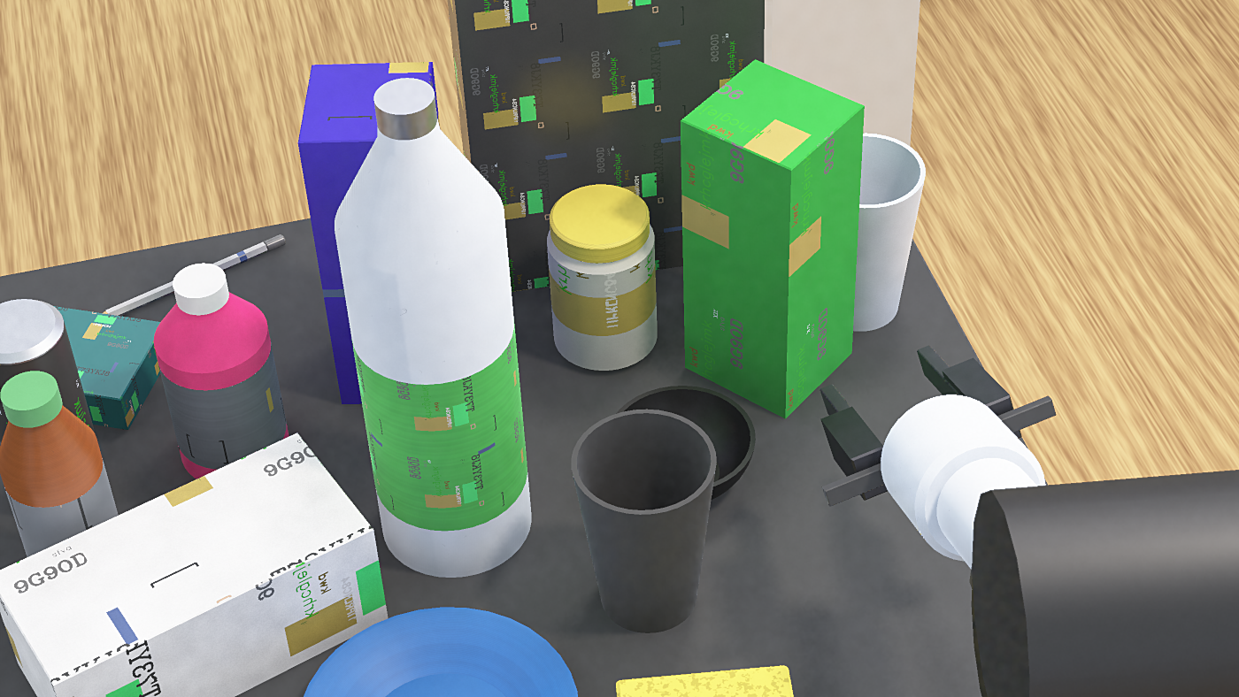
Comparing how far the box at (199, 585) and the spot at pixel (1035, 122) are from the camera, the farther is the spot at pixel (1035, 122).
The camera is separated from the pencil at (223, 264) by 1.48 metres.
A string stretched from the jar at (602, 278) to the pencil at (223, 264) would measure 0.29 metres.
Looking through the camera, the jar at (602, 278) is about 1.34 metres away.
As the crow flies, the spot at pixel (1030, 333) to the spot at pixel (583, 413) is 1.21 metres.
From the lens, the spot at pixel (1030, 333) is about 2.49 metres away.
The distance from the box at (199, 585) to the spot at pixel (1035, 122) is 1.79 metres.
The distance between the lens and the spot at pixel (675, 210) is 1.44 metres.
